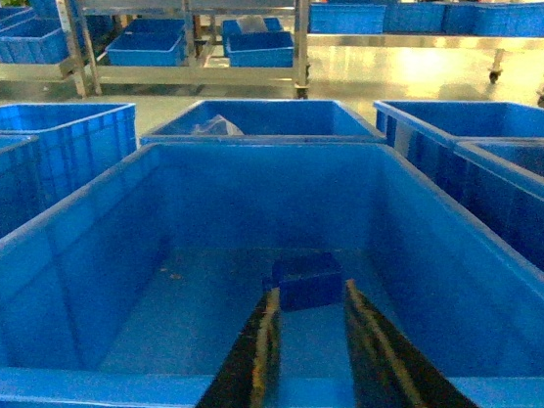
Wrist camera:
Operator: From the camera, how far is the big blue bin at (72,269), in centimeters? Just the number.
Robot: 30.5
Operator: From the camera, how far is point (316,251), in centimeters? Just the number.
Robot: 54.7
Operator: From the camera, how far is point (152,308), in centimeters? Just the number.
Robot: 43.9
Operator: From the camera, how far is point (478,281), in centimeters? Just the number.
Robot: 24.7
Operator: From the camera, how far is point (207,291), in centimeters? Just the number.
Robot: 47.1
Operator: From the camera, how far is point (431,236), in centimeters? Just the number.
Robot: 32.5
